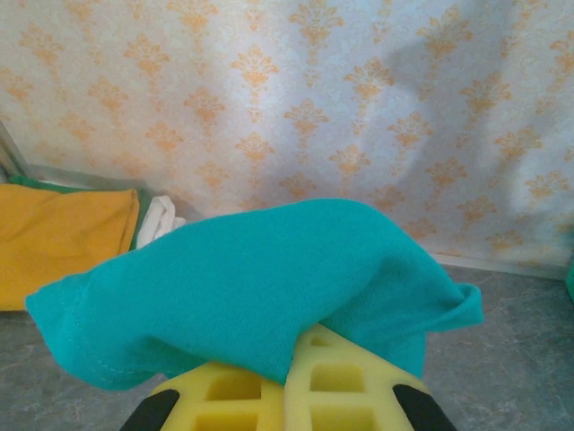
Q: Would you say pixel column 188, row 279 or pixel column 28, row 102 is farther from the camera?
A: It would be pixel column 28, row 102.
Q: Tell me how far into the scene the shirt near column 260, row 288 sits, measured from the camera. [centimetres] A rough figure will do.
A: 7 cm from the camera.
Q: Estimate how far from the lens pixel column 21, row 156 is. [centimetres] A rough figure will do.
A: About 61 cm from the camera.
